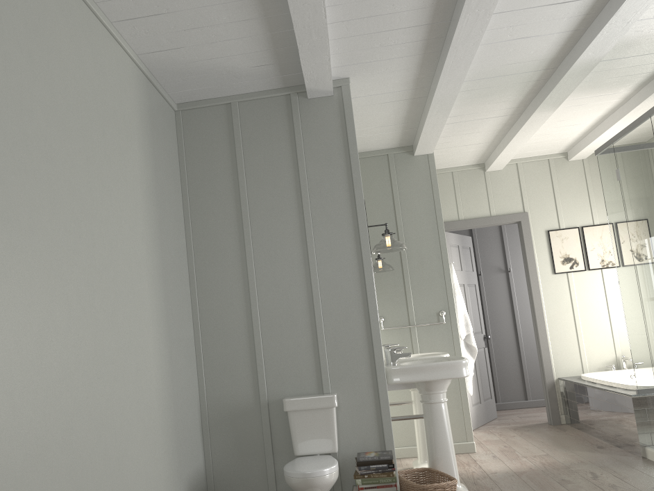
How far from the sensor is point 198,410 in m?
3.78

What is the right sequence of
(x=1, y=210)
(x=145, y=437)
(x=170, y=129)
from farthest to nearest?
(x=170, y=129), (x=145, y=437), (x=1, y=210)

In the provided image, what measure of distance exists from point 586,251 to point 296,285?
393cm

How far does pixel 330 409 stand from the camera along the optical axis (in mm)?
3674

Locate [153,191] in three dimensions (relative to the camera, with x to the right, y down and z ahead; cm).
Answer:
(-98, -31, 340)

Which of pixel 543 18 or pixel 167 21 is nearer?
pixel 167 21

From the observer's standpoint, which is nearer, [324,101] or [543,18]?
[543,18]

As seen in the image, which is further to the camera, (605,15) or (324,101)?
(324,101)

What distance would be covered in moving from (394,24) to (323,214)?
1199mm

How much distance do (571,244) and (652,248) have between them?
230cm

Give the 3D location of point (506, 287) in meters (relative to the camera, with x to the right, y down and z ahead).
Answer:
(2.23, 0.52, 7.89)

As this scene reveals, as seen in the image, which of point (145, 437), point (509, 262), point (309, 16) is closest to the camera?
point (145, 437)

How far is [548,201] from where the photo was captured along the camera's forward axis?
670cm

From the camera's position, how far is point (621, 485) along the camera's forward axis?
13.3 ft

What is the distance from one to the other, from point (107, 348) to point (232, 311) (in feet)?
4.75

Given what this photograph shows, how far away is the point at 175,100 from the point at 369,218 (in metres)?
2.31

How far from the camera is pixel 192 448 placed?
3.54m

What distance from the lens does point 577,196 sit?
6.69 m

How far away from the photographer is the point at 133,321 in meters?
2.83

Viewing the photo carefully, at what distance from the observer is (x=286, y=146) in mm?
4029

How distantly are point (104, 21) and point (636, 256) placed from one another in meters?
3.84

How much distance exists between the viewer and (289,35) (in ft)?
11.1

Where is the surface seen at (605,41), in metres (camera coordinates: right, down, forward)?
(1.64, -1.20, 3.81)
